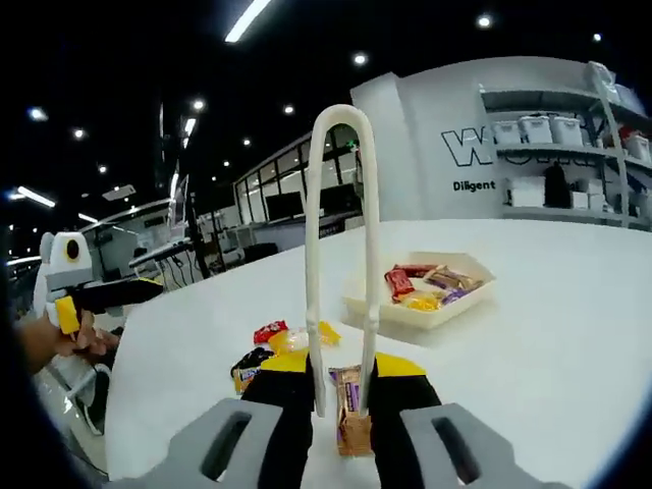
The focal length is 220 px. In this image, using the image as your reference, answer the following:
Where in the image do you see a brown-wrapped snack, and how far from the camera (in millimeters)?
[354, 413], 110 millimeters

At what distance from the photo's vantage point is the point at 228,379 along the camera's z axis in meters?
0.168

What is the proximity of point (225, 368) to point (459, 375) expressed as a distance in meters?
0.226

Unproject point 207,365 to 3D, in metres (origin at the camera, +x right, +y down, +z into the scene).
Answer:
(-0.149, 0.125, 0.189)

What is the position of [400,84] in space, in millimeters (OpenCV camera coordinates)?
(841, -2295, 2104)

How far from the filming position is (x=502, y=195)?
57.10 inches

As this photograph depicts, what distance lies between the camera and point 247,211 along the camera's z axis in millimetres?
5163

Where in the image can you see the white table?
(571, 337)

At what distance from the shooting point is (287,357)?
9.1 centimetres

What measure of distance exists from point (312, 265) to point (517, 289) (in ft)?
0.991

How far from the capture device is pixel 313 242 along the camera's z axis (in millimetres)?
80

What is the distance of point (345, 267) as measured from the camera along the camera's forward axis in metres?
0.474

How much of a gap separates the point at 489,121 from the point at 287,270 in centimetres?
205.3

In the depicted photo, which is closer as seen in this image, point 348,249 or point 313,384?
point 313,384

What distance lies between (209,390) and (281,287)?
26.8 cm

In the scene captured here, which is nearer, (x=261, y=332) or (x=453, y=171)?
(x=261, y=332)

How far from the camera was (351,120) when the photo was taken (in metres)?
0.074

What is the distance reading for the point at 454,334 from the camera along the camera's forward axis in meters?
0.186

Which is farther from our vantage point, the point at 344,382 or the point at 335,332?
the point at 335,332
